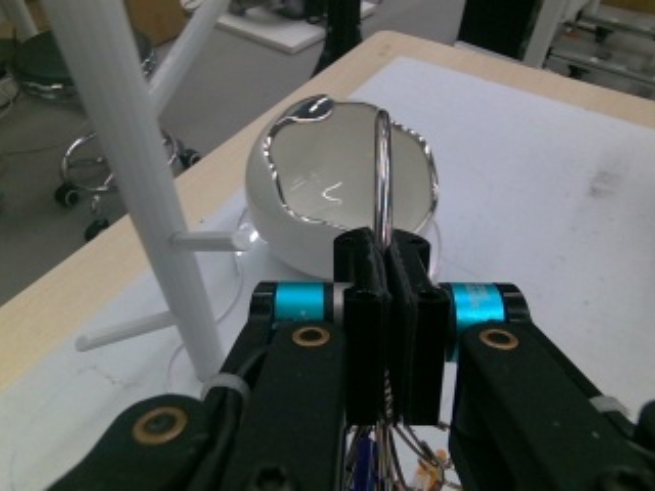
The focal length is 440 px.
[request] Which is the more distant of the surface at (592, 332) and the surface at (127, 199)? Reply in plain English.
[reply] I think the surface at (592, 332).
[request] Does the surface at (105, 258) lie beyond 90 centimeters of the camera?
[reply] No
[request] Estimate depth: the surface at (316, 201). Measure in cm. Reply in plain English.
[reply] The camera is 34.4 centimeters from the surface at (316, 201).
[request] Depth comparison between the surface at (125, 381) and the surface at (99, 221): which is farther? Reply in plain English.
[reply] I think the surface at (99, 221).
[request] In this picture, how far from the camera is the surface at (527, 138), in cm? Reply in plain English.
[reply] It's roughly 49.4 centimeters from the lens.
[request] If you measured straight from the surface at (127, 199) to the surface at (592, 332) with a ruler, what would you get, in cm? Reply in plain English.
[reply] 32.1 centimeters
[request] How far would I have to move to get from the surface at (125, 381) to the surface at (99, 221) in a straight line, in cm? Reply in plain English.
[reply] approx 108.8 centimeters
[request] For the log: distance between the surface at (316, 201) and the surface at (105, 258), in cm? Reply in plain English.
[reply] It's about 18.4 centimeters.
